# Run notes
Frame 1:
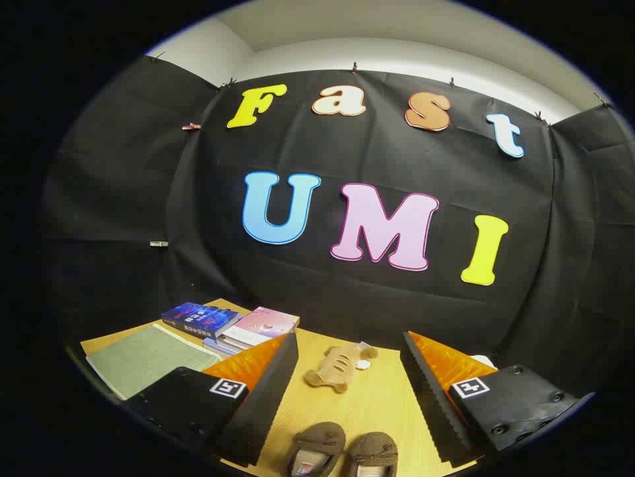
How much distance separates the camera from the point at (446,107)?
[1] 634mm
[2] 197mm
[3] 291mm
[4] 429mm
1
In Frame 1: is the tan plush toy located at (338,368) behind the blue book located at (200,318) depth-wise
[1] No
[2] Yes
1
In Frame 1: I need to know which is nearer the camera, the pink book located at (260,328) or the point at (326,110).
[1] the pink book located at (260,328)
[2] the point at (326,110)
1
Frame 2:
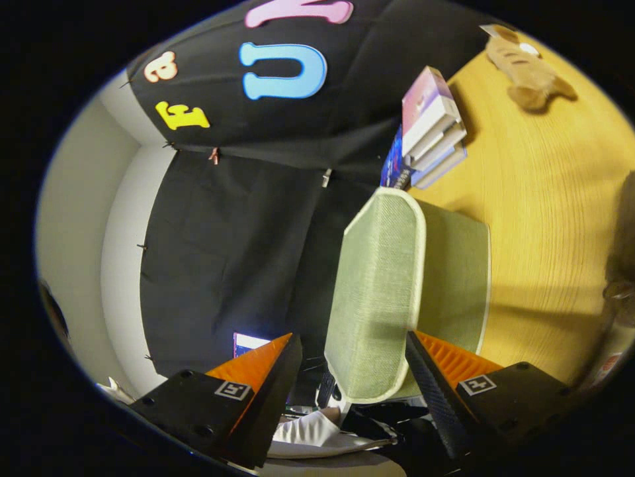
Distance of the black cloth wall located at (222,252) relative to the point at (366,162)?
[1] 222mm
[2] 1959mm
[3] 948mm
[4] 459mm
3
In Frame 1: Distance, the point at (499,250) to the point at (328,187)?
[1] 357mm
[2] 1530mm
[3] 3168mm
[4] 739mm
4
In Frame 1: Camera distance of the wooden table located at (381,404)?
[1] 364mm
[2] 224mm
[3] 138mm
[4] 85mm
1
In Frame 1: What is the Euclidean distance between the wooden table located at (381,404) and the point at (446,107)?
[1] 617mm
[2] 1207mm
2
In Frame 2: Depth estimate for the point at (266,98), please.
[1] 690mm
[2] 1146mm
1
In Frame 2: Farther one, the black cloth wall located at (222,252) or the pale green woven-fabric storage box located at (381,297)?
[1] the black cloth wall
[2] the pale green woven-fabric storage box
1
